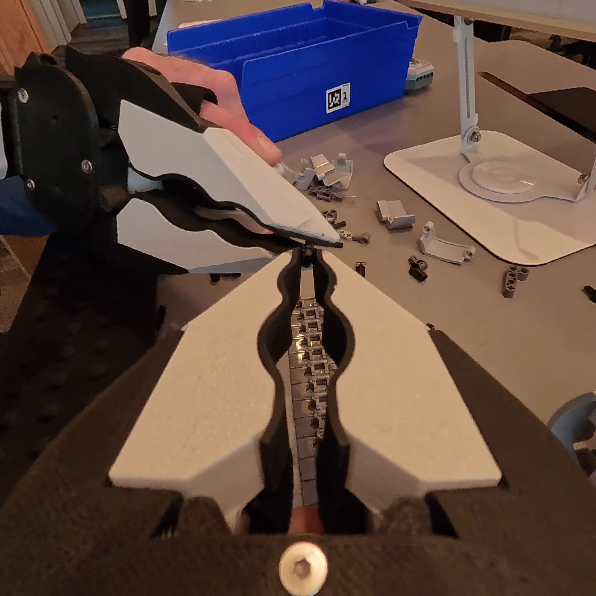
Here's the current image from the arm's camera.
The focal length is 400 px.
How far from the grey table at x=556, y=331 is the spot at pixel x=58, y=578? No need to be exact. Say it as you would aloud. Thirty-one centimetres.
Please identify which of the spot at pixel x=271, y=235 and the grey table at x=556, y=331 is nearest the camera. The spot at pixel x=271, y=235.
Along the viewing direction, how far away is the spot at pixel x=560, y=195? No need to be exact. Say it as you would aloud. Thirty-eight centimetres.
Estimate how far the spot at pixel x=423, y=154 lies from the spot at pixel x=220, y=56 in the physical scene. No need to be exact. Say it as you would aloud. Thirty-five centimetres.
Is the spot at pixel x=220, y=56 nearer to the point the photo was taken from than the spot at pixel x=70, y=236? No.
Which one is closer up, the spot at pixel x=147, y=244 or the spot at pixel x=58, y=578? The spot at pixel x=58, y=578.
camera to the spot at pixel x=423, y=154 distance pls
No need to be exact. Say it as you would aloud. Forty-six centimetres.
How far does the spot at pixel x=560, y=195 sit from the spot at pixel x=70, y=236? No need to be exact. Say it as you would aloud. Forty-six centimetres.
